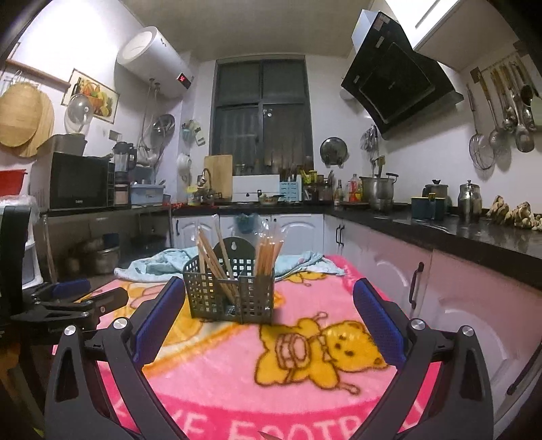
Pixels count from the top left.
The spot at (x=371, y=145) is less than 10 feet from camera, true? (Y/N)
Y
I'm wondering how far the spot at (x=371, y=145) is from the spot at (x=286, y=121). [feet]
about 3.3 feet
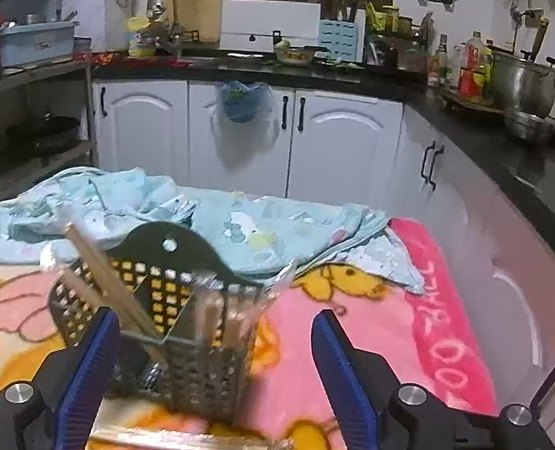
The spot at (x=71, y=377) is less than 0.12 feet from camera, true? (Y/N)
N
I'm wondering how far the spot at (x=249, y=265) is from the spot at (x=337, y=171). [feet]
about 3.4 feet
